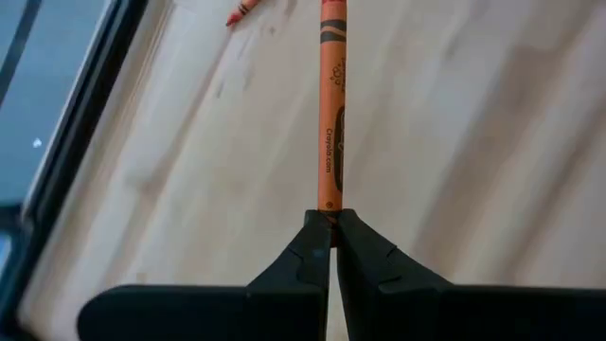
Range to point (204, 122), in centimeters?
28.4 centimeters

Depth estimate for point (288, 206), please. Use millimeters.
271 millimeters

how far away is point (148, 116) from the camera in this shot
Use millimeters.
295 millimeters

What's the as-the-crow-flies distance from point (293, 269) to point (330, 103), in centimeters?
5.2 centimeters

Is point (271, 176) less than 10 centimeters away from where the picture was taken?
No

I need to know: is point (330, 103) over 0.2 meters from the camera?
No

